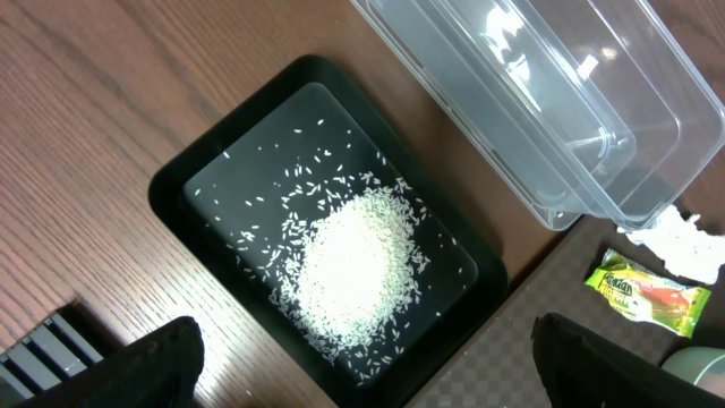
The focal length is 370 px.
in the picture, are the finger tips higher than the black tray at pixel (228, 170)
no
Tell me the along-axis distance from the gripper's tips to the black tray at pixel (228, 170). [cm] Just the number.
23.5
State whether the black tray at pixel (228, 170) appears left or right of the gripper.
left
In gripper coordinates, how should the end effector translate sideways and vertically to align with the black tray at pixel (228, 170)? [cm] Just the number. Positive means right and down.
(-12.2, 4.4)
